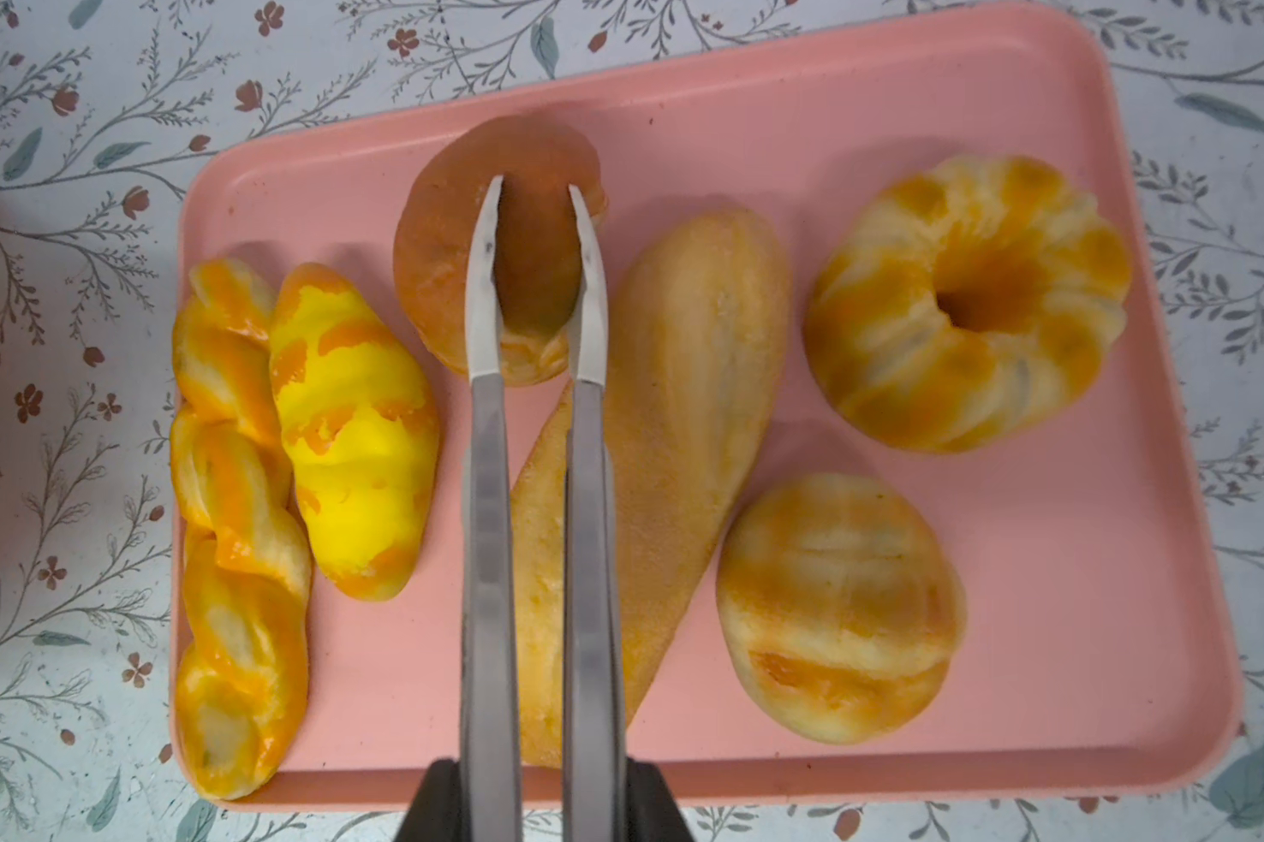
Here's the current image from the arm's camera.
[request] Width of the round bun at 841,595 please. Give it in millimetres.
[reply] 69 mm
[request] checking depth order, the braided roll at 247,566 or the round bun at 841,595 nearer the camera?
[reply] the round bun
